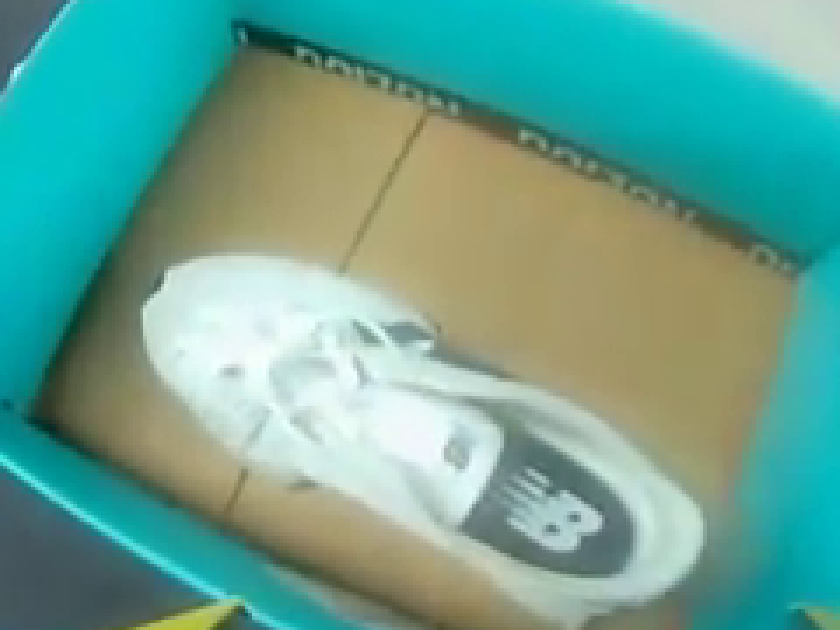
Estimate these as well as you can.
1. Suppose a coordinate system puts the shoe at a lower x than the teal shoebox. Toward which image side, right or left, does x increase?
Right.
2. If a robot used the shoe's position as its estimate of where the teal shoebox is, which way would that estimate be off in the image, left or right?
Left.
